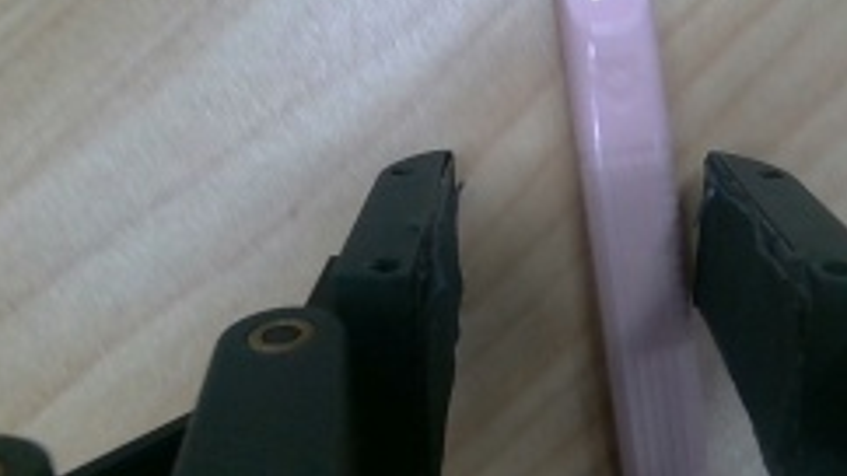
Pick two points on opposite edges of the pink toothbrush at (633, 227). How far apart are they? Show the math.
Real size ~ 1.2 cm
Edge pixels: (590, 233), (677, 221)
Size in the image = sqrt((677 - 590)**2 + (233 - 221)**2) = 88 px
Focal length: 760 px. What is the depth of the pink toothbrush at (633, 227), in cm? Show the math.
Distance = focal length * real size / size in the image = 760 * 1.2 / 88 = 10.4 cm
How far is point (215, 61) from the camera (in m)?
0.105
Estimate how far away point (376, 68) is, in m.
0.106
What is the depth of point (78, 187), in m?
0.106
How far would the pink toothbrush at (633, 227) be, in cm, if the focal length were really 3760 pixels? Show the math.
Distance = focal length * real size / size in the image = 3760 * 1.2 / 88 = 51.3 cm
